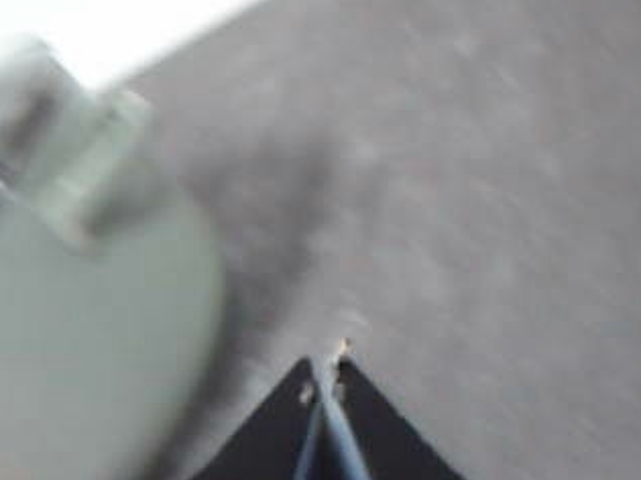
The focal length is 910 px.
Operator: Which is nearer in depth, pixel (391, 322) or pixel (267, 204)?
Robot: Pixel (391, 322).
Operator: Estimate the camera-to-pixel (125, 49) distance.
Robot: ~87.0 centimetres.
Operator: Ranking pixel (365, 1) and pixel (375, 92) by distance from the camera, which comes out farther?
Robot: Pixel (365, 1).
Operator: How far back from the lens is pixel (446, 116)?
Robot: ~47.3 centimetres.
